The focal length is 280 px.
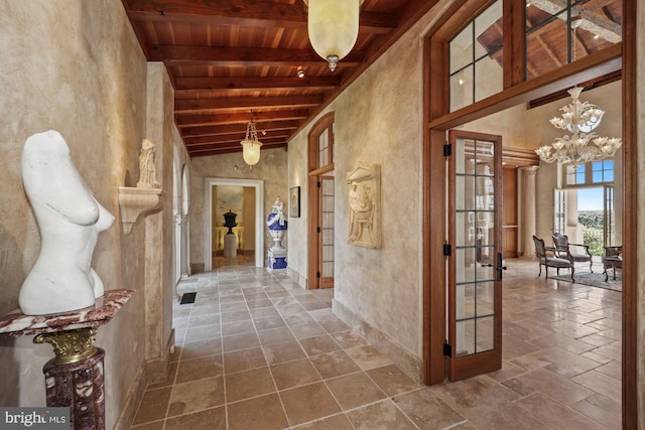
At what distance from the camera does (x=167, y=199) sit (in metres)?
2.79

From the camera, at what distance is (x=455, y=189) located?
2.45 m

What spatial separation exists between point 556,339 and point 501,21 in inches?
135

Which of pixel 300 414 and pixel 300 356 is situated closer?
pixel 300 414

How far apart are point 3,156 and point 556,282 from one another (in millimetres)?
7989

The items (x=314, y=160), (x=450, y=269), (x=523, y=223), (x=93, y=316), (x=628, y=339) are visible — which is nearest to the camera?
(x=93, y=316)

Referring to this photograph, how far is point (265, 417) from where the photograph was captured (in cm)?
204

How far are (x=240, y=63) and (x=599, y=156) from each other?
324 inches

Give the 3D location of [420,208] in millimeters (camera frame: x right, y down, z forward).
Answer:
(855, -53, 2424)

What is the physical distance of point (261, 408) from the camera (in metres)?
2.13

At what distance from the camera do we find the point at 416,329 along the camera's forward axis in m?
2.48

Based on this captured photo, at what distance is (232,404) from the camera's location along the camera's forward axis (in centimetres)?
217

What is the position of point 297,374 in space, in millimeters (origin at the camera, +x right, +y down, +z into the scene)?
(-229, 1477, 2584)

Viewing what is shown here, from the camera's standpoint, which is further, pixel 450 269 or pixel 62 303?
pixel 450 269

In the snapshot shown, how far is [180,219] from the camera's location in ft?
19.1

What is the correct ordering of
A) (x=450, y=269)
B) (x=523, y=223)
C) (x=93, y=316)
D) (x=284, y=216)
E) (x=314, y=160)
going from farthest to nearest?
(x=523, y=223) → (x=284, y=216) → (x=314, y=160) → (x=450, y=269) → (x=93, y=316)

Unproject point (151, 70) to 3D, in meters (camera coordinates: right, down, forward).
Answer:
(-1.59, -1.34, 2.60)

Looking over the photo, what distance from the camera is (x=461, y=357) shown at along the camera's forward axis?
2480 millimetres

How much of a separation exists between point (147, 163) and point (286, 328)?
256 centimetres

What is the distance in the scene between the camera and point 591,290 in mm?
5266

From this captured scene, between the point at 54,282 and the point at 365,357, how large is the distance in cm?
268

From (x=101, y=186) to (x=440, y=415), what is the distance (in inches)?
107

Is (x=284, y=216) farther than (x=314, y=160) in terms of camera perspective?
Yes
